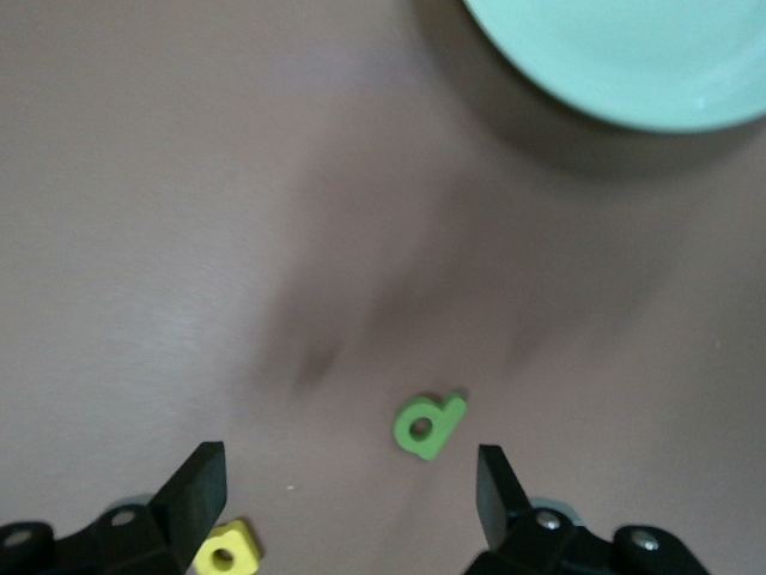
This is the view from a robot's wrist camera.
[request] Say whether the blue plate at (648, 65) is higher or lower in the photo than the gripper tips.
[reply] higher
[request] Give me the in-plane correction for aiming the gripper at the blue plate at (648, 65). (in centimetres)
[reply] 11.9 right and 14.8 up
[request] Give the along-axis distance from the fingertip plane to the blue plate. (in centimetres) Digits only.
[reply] 4.1
